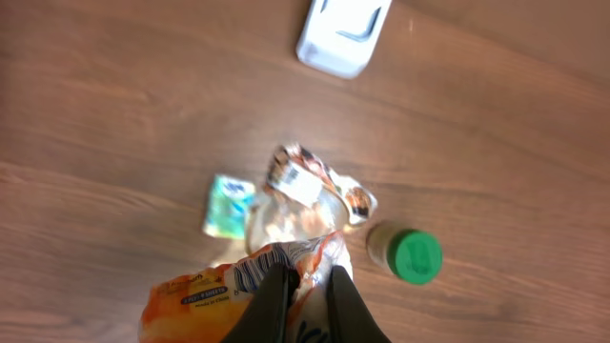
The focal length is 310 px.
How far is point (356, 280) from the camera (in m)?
0.450
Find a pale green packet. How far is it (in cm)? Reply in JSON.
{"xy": [232, 193], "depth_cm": 38.2}
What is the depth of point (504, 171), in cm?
51.8
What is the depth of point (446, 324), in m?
0.484
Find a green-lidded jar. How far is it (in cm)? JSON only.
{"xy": [403, 248], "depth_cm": 37.6}
